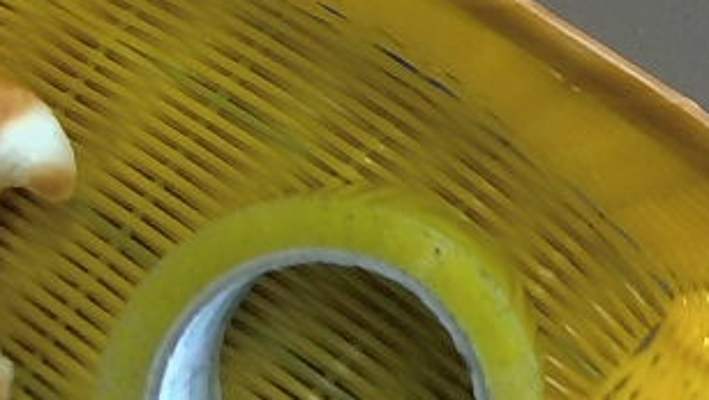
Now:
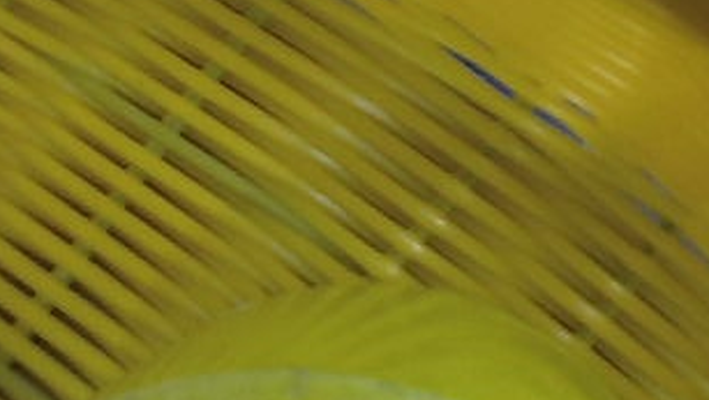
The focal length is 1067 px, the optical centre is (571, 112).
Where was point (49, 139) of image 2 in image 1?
[151, 105]
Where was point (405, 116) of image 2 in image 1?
[356, 86]
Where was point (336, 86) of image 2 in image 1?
[316, 70]
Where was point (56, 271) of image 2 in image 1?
[156, 180]
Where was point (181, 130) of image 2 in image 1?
[228, 97]
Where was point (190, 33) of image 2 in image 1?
[232, 42]
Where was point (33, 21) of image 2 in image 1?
[140, 38]
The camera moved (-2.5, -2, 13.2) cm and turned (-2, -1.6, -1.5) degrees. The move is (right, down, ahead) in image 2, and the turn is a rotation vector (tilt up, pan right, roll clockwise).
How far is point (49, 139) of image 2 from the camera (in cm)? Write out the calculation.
In image 1: (151, 105)
Lens distortion: small
With the camera's turn undone = (151, 105) rotated by (2, 1.6, 1.5) degrees = (185, 57)
Disparity in x = 185 - 49 = 136 px
Pixels from centre = 185 - 571 = -386 px
Depth = (focal length * move right - pixels from centre * move ahead) / disparity = (1067 * (-2.5) - (-386) * 13.2) / 136 = (-2667.5 - (-5095.2)) / 136 = 2427.7 / 136 = 17.9 cm
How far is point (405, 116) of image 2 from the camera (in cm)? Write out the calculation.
In image 1: (356, 86)
Lens distortion: small
With the camera's turn undone = (356, 86) rotated by (2, 1.6, 1.5) degrees = (388, 44)
Disparity in y = 44 - 116 = -72 px
Pixels from centre = 44 - 112 = -68 px
Depth = (focal length * move down - pixels from centre * move ahead) / disparity = (1067 * (-2) - (-68) * 13.2) / (-72) = (-2134 - (-897.6)) / (-72) = -1236.4 / (-72) = 17.2 cm
